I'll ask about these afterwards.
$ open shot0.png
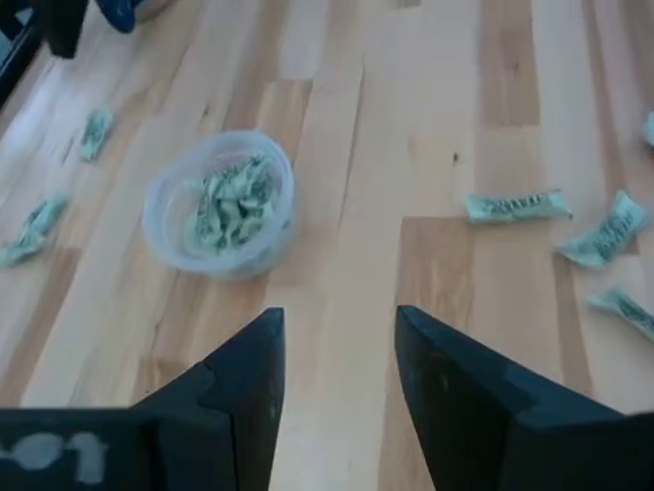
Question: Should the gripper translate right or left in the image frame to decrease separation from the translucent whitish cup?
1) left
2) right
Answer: 1)

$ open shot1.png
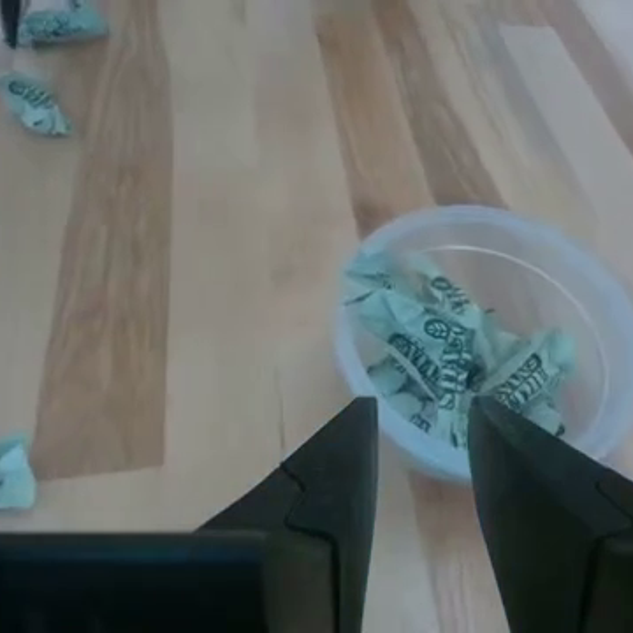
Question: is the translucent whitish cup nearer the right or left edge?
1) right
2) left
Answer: 1)

